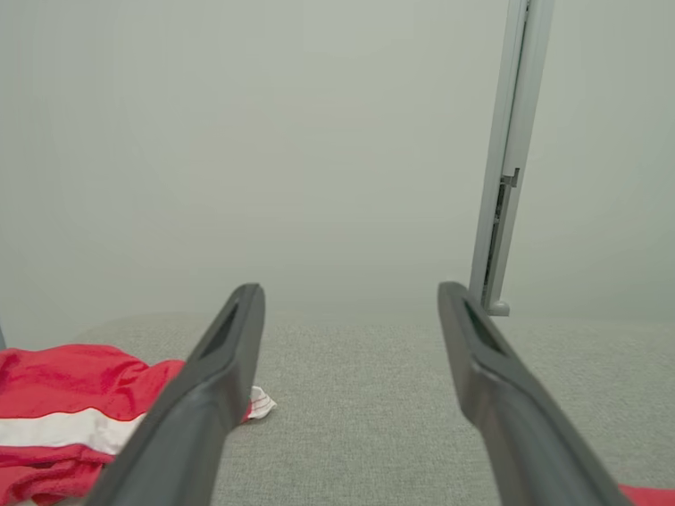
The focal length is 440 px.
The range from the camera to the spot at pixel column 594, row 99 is 728 mm.
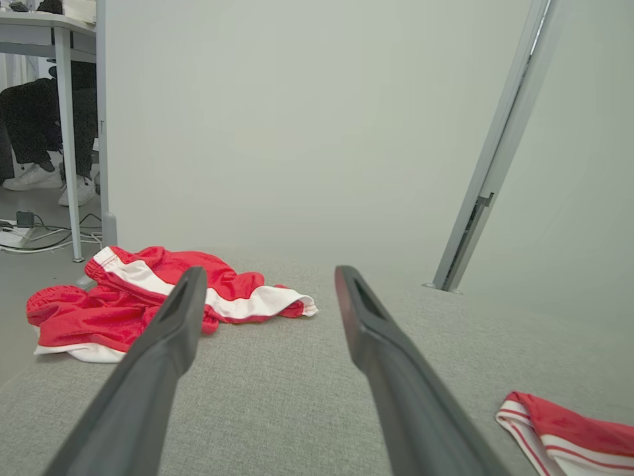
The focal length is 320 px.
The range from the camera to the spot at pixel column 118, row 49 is 778 mm.
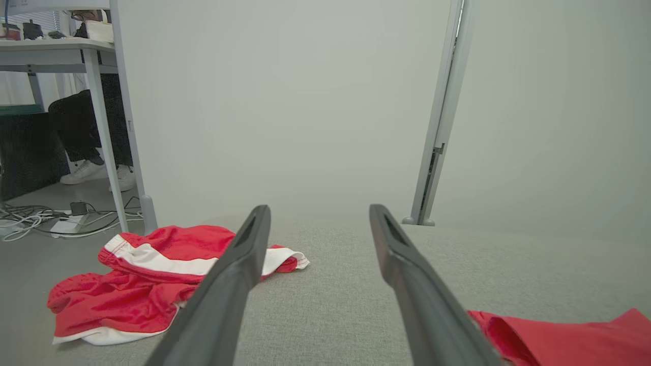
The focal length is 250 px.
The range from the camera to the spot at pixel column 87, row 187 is 1669 mm.
